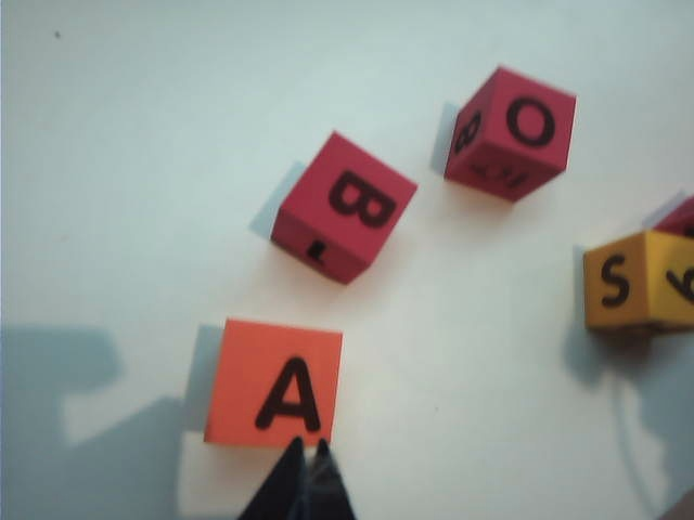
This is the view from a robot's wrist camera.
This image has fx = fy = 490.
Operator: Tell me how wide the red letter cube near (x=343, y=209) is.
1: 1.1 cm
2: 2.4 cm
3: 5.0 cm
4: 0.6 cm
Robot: 3
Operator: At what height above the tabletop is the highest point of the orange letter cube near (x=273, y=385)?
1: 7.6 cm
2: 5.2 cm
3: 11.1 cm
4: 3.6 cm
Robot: 2
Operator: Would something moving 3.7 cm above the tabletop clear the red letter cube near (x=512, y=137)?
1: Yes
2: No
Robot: 2
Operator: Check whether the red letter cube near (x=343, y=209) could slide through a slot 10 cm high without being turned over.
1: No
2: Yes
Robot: 2
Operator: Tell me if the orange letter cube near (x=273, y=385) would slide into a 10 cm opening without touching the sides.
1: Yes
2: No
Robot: 1
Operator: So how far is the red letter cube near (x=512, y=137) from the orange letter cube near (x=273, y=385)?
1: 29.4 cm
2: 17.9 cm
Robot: 2
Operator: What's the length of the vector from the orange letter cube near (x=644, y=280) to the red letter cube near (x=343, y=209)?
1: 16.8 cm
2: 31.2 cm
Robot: 1
